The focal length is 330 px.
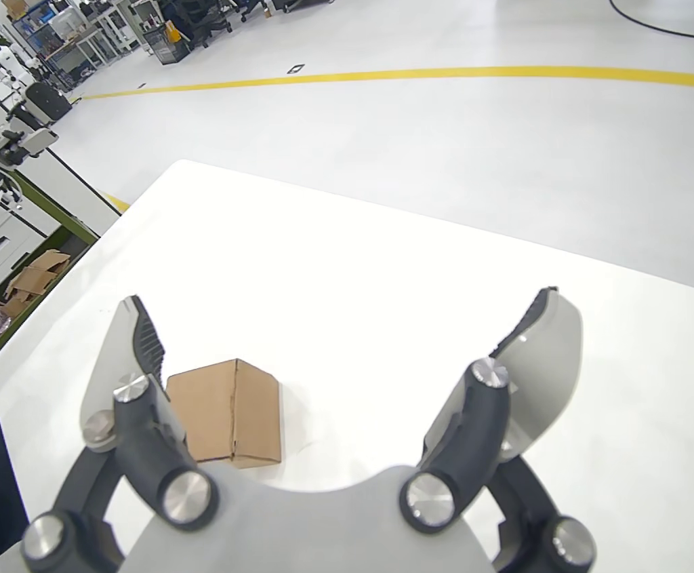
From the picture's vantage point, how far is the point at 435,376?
1.017ft

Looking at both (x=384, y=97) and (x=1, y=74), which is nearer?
(x=384, y=97)

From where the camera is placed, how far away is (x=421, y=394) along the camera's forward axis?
0.306 m

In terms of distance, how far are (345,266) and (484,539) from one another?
29.1cm

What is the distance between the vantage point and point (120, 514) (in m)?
0.334

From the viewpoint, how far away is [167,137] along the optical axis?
235.1 centimetres

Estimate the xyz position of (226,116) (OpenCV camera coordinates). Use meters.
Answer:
(-0.883, -1.233, 2.212)

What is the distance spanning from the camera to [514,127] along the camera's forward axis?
4.285 feet

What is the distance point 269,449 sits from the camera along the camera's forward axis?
29.1 centimetres

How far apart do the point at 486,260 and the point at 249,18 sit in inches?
184.02

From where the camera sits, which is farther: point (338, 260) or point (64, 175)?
point (64, 175)

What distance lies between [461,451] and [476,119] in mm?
1629

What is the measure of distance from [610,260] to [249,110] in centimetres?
221.2

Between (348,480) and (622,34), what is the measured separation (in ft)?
7.234

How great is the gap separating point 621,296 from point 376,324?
0.228 meters

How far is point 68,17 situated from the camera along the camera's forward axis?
372.7 centimetres

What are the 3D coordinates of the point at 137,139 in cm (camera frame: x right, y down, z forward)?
(-179.5, -125.9, 253.1)

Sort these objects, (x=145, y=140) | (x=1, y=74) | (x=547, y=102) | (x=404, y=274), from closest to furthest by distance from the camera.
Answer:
(x=404, y=274) → (x=547, y=102) → (x=145, y=140) → (x=1, y=74)

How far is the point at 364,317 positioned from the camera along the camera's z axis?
365 millimetres

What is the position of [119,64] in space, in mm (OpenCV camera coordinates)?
(-3460, -3386, 4334)

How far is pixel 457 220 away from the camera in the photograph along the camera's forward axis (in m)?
1.145

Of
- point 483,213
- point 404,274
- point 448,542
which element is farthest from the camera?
point 483,213

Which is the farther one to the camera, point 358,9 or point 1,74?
point 1,74
